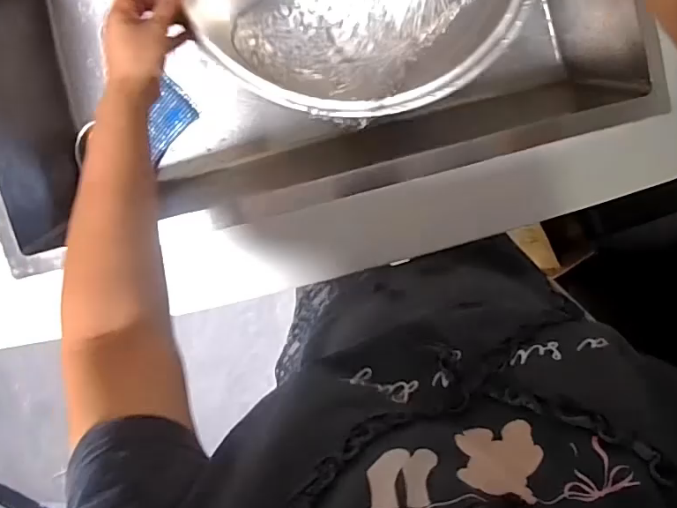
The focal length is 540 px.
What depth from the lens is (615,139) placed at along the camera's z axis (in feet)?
1.617

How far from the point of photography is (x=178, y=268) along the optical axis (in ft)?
1.826

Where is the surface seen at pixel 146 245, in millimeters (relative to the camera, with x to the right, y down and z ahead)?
(-137, -3, 369)

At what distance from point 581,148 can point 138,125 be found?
0.415 m

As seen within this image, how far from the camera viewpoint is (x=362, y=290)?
0.490 meters

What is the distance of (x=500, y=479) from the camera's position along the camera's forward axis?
245 millimetres

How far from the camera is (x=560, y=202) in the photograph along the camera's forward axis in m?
0.509

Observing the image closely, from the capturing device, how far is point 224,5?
0.445 meters

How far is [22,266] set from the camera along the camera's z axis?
0.521 meters

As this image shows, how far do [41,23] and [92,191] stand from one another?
43.3 centimetres

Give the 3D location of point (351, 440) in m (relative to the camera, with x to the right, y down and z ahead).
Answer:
(0.006, 0.095, 0.265)

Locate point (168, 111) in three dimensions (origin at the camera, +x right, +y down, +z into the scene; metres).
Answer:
(-0.220, -0.176, 0.651)

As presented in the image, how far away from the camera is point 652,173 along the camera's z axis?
495 millimetres

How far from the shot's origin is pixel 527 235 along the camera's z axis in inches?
43.82
